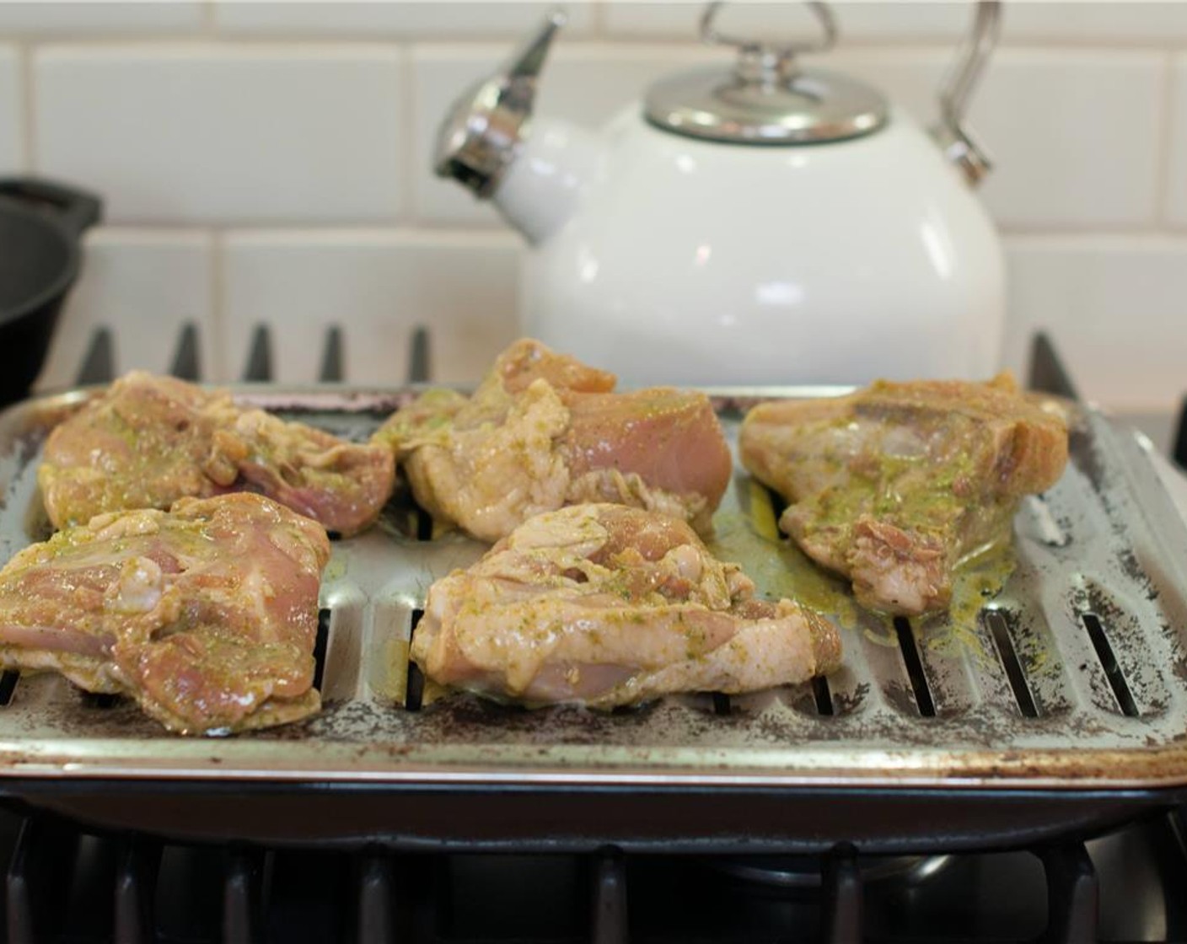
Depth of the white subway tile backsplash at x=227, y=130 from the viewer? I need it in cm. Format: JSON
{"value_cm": 107.8}

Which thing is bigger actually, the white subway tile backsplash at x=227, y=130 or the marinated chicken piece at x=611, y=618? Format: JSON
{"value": "white subway tile backsplash"}

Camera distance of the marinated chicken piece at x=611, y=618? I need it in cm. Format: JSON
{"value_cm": 74.2}

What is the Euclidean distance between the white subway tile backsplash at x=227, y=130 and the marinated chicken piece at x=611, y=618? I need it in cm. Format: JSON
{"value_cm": 41.6}

